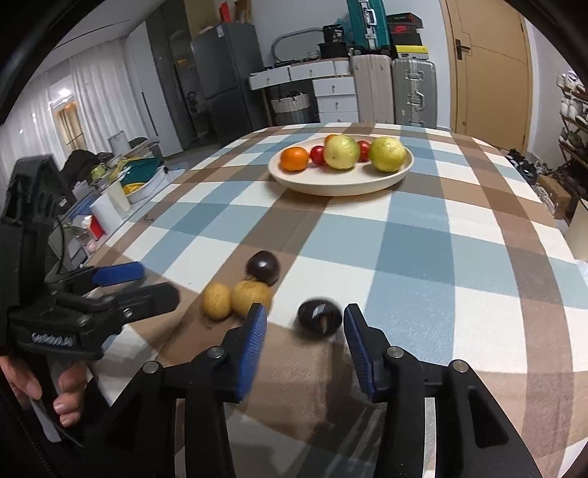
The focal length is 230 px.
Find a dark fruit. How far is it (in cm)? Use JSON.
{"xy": [262, 266], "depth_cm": 16.3}
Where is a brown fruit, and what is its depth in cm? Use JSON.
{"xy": [215, 294], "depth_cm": 14.4}
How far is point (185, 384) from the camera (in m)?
0.062
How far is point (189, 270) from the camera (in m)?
0.202
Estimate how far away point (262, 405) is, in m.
0.108
